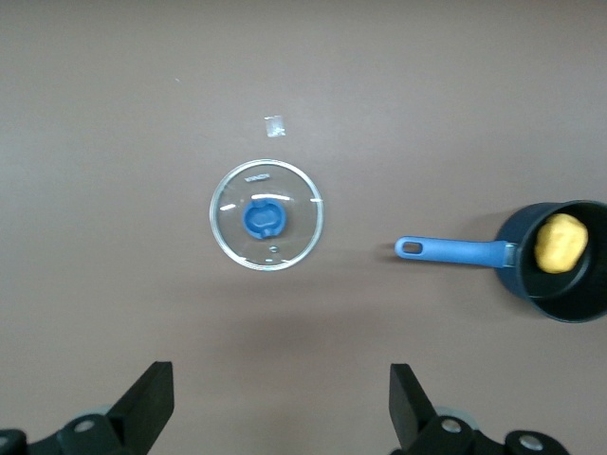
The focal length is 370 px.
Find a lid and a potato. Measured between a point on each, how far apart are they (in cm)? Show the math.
Lid: at (266, 215), depth ~ 54.5 cm
Potato: at (558, 243), depth ~ 50.9 cm
Gap across the image ~ 41.3 cm
Depth gap = 54.5 - 50.9 = 3.6 cm
Straight-line distance = sqrt(gap across the image**2 + depth gap**2) = sqrt(41.3**2 + 3.6**2) = 41.5 cm
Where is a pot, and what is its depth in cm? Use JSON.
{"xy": [533, 282], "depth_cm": 57.4}
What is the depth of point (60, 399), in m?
0.62
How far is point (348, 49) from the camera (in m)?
0.53
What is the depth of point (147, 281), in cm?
58.6
